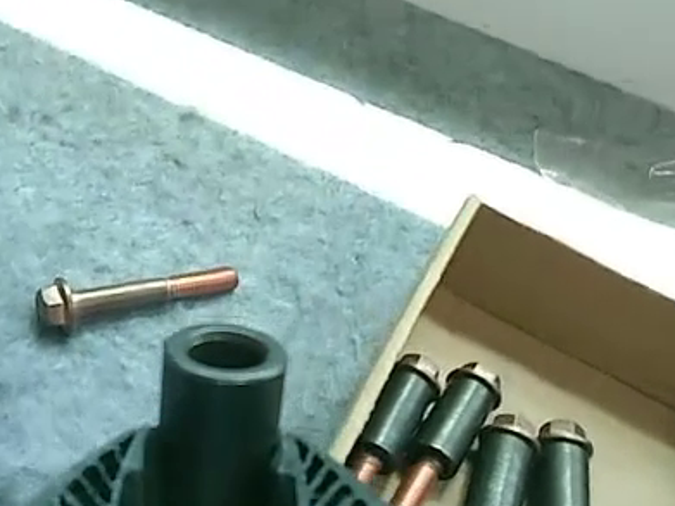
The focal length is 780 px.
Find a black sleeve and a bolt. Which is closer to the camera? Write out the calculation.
Black sleeve: at (220, 439), depth ≈ 11.7 cm
Bolt: at (135, 296), depth ≈ 28.1 cm
Depths: 11.7 < 28.1
Answer: black sleeve
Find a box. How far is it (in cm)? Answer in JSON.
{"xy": [667, 356], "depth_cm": 29.6}
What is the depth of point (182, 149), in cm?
34.4
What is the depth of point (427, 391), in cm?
27.2
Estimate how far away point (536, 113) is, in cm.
42.2
